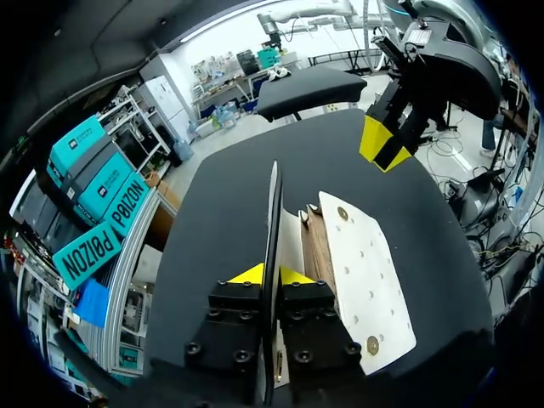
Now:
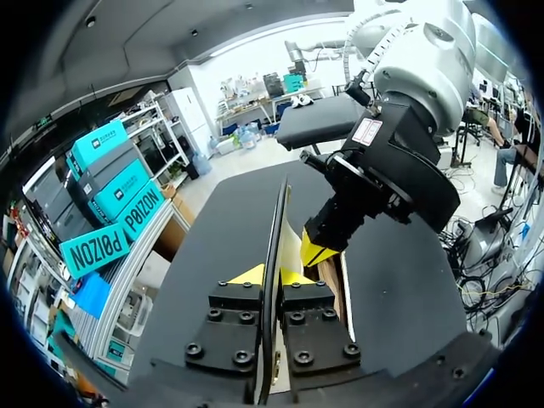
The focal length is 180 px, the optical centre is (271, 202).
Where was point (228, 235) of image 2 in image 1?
[218, 211]
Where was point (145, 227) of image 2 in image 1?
[134, 220]
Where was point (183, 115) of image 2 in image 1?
[159, 104]
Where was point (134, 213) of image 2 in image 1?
[121, 208]
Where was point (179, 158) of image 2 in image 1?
[160, 148]
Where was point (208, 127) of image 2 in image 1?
[186, 113]
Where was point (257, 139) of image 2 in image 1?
[237, 118]
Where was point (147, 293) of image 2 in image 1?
[148, 290]
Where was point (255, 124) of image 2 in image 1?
[233, 103]
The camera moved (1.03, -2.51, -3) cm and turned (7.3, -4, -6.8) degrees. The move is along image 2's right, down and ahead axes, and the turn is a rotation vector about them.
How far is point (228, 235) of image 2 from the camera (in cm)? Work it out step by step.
Match in image 1: (218, 211)
Lens distortion: small
Corrected for the turn = (218, 211) rotated by (-7.3, 4, 6.8) degrees = (229, 228)
Shift in y = 228 - 235 = -7 px, too small to triangulate
Depth ≈ 49.5 cm
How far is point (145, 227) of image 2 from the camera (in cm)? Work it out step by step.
Match in image 1: (134, 220)
Lens distortion: too large to triangulate
Depth ≈ 77.2 cm
